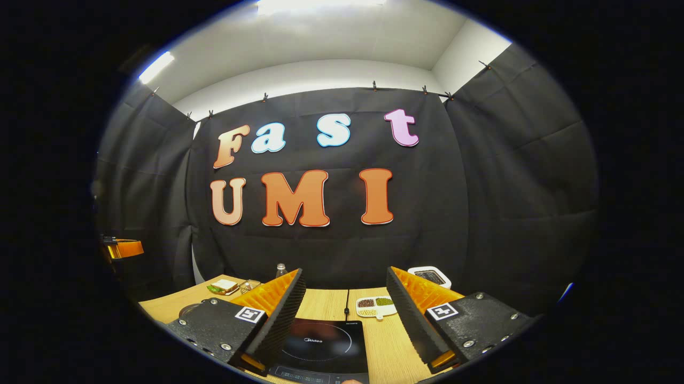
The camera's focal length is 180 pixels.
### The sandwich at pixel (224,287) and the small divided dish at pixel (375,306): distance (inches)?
~26.9 inches

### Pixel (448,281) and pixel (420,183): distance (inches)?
~22.6 inches

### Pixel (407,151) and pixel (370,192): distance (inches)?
~13.0 inches

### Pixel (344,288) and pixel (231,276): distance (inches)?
~29.3 inches

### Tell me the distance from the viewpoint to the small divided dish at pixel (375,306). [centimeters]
~52.8 centimeters

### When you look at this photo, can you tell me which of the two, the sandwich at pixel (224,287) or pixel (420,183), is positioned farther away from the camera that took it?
Pixel (420,183)

